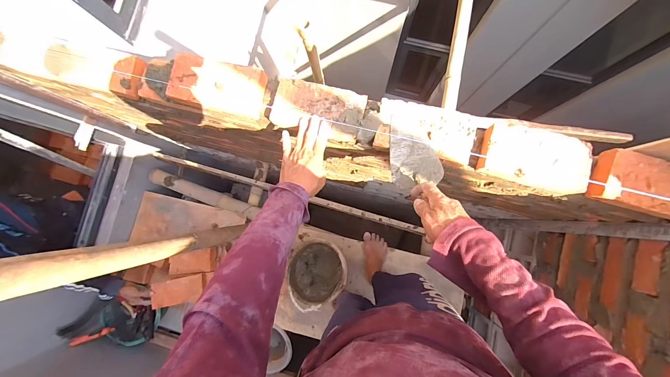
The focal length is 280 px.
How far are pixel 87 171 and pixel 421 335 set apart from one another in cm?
174.4

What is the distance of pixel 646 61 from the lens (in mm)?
1681

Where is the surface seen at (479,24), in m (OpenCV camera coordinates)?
(0.915, -1.036, 1.801)

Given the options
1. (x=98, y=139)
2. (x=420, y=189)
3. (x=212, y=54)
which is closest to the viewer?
(x=420, y=189)

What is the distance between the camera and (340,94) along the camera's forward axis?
1.891ft

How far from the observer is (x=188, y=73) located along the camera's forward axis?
606 mm

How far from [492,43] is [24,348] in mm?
2704

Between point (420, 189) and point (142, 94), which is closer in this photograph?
point (420, 189)

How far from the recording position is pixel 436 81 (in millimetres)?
2648

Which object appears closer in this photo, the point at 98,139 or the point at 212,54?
the point at 98,139

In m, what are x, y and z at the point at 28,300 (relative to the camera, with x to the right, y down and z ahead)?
(-0.995, 0.364, 0.926)

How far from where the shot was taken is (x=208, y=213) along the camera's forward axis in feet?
4.591

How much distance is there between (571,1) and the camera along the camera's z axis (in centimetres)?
141.2

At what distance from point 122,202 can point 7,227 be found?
361 mm

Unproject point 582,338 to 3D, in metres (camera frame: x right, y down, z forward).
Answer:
(0.254, 0.154, 0.292)

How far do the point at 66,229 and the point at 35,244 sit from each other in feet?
0.461

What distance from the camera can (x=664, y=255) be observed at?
59.1cm

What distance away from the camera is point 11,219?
1005mm

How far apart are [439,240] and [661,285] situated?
570 mm

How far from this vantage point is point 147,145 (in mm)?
1392

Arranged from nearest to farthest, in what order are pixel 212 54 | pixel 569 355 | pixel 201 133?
pixel 569 355
pixel 201 133
pixel 212 54

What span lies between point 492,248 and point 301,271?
921 millimetres

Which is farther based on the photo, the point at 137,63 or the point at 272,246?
the point at 137,63
